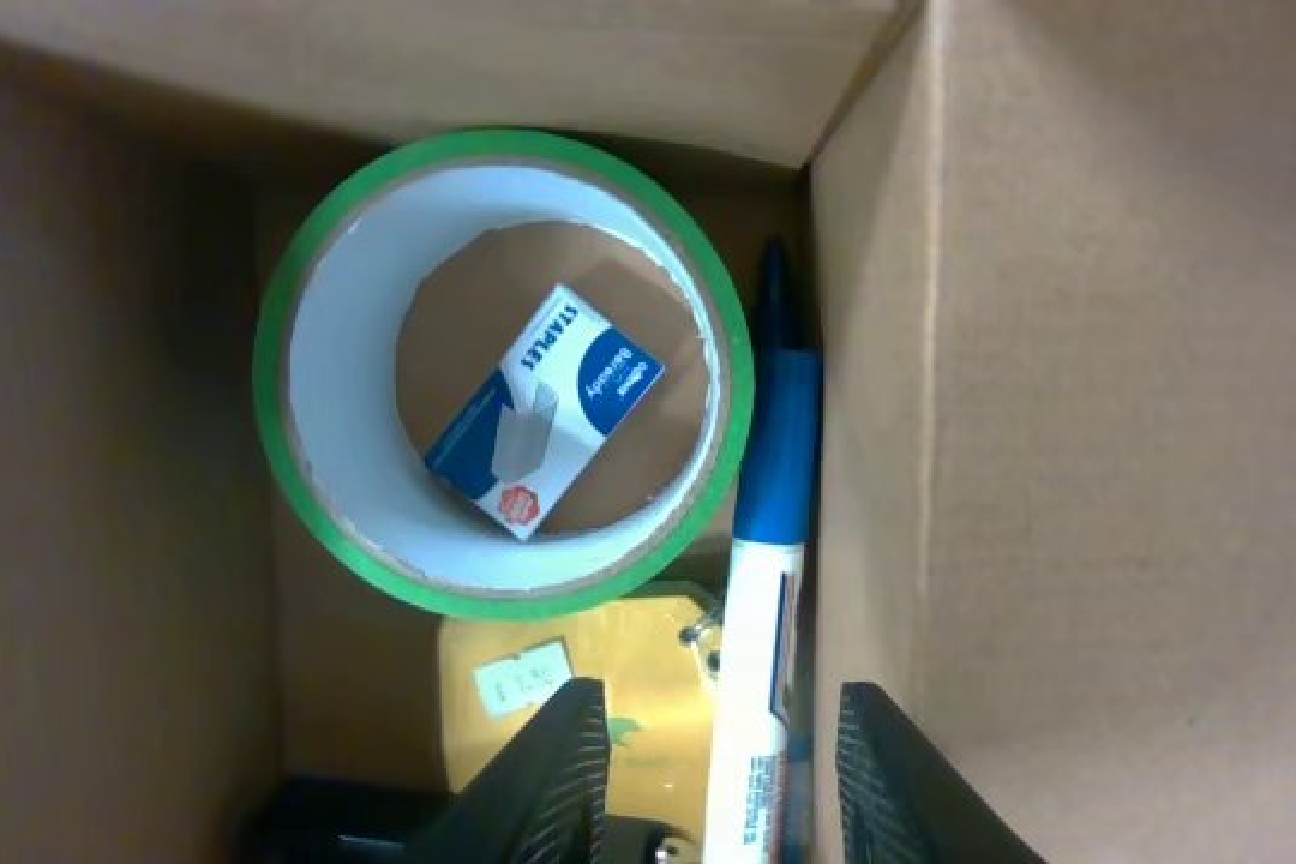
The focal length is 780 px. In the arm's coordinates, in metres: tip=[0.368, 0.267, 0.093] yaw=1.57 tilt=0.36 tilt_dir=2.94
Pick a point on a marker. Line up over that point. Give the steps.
Marker: pixel (771, 519)
Where the gripper would land: (697, 539)
Error right in the picture ~ 0.013 m
Error up in the picture ~ 0.012 m
Picture right, in the arm's axes = (cos(yaw), sin(yaw)) = (cos(1.57), sin(1.57)) = (0.001, 1.000)
Picture up, in the arm's axes = (-sin(yaw), cos(yaw)) = (-1.000, 0.001)
Move = error right * picture right + error up * picture up = 0.013 * (0.001, 1.000) + 0.012 * (-1.000, 0.001) = (-0.012, 0.013) m
Target = tip + move = (0.368, 0.267) + (-0.012, 0.013) = (0.356, 0.280) m
Distance to move = sqrt((-0.012)**2 + 0.013**2) = 0.018 m
Lined up before moving (within 0.02 m)? 0.018 < 0.02, so yes
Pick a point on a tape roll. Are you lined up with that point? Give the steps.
Tape roll: pixel (469, 183)
Where the gripper would land: (697, 539)
Error right in the picture ~ -0.044 m
Error up in the picture ~ 0.076 m
Picture right, in the arm's axes = (cos(yaw), sin(yaw)) = (cos(1.57), sin(1.57)) = (0.001, 1.000)
Picture up, in the arm's axes = (-sin(yaw), cos(yaw)) = (-1.000, 0.001)
Move = error right * picture right + error up * picture up = -0.044 * (0.001, 1.000) + 0.076 * (-1.000, 0.001) = (-0.076, -0.044) m
Target = tip + move = (0.368, 0.267) + (-0.076, -0.044) = (0.292, 0.223) m
Distance to move = sqrt((-0.076)**2 + (-0.044)**2) = 0.088 m
Lined up (within 0.02 m)? 0.088 >= 0.02, so no
